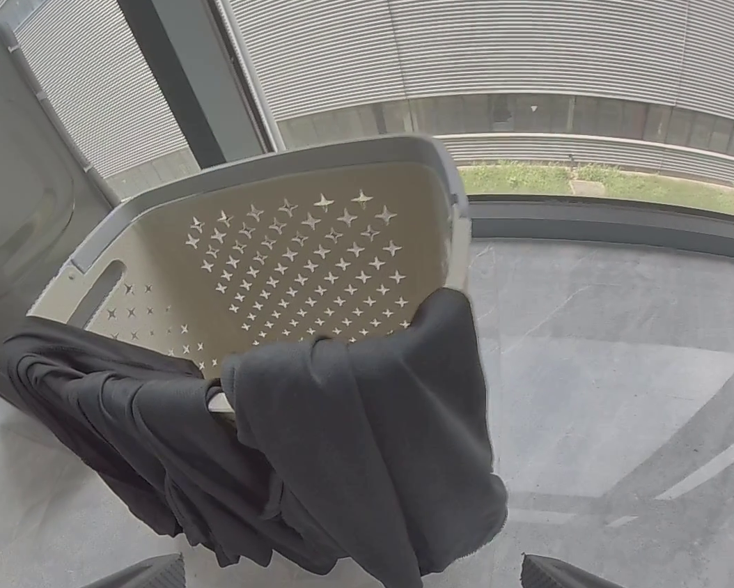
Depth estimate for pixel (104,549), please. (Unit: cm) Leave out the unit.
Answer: 40.8
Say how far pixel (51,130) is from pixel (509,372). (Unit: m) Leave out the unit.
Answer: 0.837
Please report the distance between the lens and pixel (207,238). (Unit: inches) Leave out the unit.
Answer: 16.8
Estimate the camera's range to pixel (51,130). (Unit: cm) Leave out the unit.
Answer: 46.7
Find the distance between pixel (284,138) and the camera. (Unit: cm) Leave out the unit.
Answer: 77.3
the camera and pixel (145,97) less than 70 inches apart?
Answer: Yes
